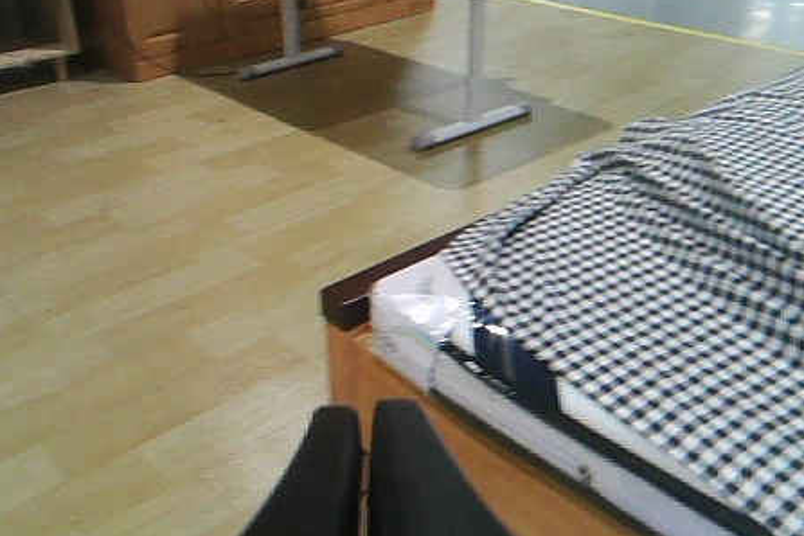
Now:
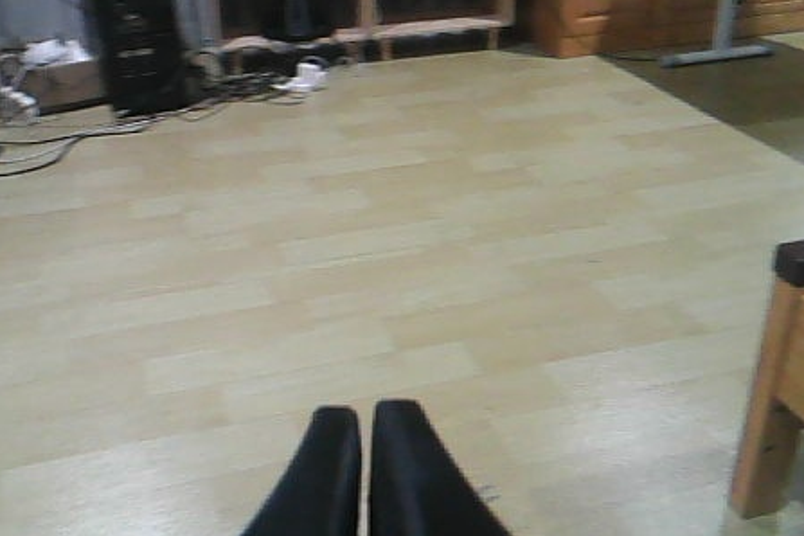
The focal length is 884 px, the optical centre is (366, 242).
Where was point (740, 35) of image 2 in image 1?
[308, 38]
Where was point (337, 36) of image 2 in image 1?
out of view
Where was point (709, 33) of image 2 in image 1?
[280, 40]
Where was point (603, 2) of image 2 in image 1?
[170, 19]
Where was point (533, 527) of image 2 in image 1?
out of view
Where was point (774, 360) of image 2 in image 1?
hidden
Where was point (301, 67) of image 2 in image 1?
out of view
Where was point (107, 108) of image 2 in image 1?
out of view
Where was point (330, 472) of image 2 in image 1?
on the gripper
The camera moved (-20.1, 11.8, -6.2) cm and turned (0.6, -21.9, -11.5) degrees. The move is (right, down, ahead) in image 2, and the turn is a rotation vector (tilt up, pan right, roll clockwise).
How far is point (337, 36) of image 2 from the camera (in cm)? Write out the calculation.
In image 1: out of view, so can't triangulate
Estimated depth ≈ 343.1 cm
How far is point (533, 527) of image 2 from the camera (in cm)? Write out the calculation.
In image 1: out of view, so can't triangulate
Estimated depth ≈ 131.5 cm
